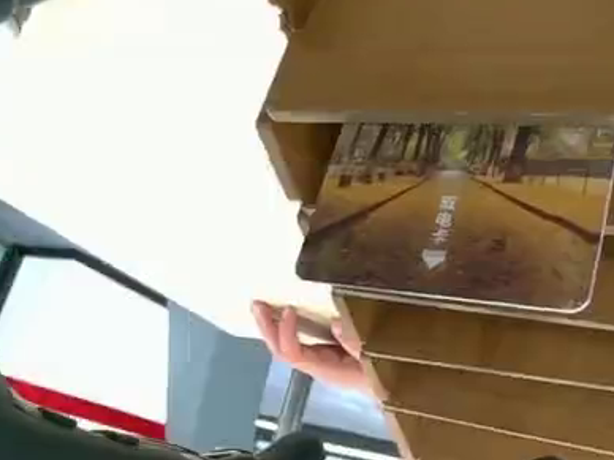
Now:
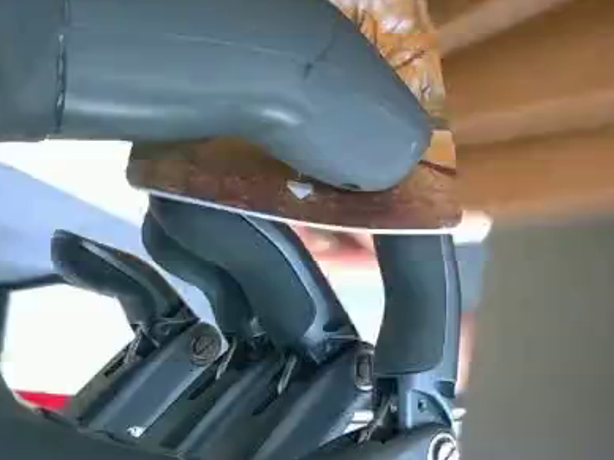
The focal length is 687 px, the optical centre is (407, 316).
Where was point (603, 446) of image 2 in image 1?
out of view
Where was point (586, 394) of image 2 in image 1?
out of view
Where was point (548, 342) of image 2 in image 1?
out of view
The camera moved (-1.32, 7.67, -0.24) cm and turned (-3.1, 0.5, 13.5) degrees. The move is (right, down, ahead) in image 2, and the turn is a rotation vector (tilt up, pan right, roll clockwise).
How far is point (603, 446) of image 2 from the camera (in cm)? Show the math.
Match in image 1: out of view, so can't triangulate
Depth by eye ≈ 28.1 cm
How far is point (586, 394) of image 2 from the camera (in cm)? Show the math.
Match in image 1: out of view, so can't triangulate
Depth by eye ≈ 29.3 cm
